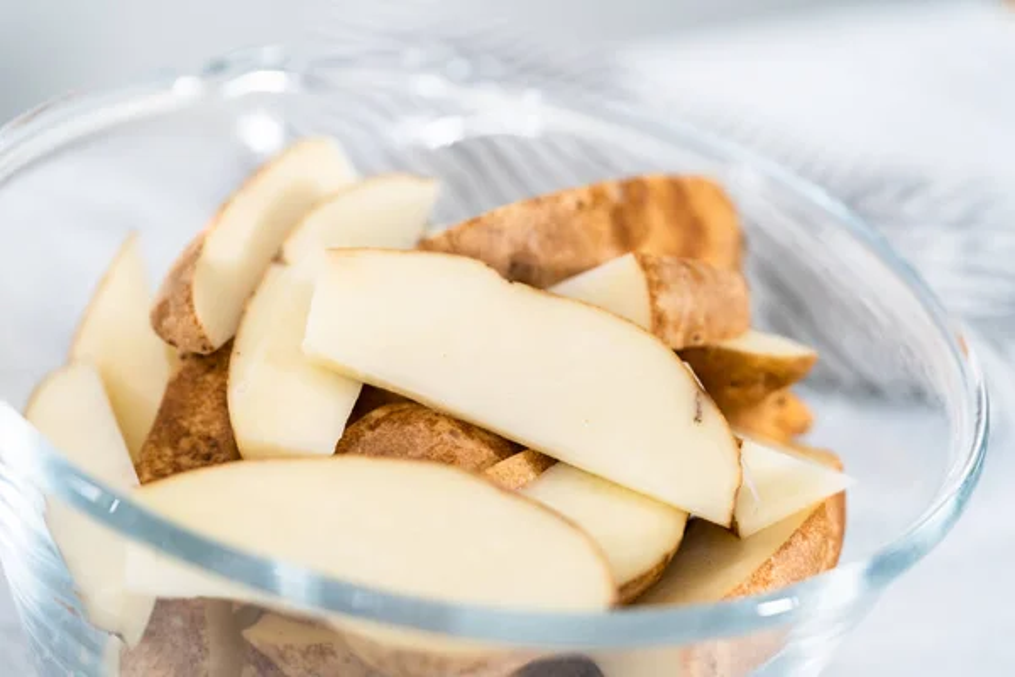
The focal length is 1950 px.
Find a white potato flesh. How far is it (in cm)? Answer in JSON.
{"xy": [526, 371], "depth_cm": 42.6}
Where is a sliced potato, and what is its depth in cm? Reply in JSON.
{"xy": [376, 530], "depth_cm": 37.0}
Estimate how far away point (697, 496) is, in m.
0.416
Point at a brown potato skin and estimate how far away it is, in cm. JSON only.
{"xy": [599, 229], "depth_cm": 50.7}
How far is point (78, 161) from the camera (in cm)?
53.2
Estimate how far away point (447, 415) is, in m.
0.427
